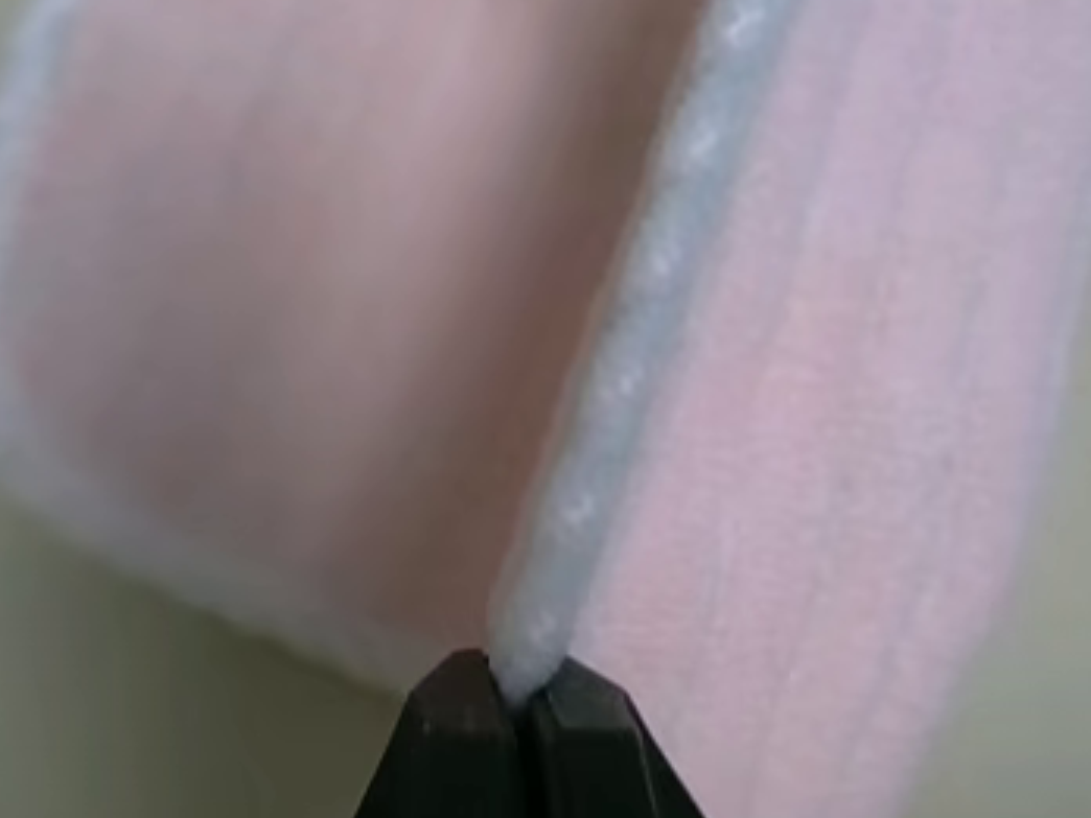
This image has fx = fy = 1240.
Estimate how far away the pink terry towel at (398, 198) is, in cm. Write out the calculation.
Physical size: about 15.8 cm
Opposite edges: (3, 82), (1055, 393)
Apparent size = sqrt((1055 - 3)^2 + (393 - 82)^2) = 1097 px
Depth = focal length * physical size / apparent size = 1240 * 15.8 / 1097 = 17.9 cm
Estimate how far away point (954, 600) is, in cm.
17.3
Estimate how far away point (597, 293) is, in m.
0.174
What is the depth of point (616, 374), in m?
0.116
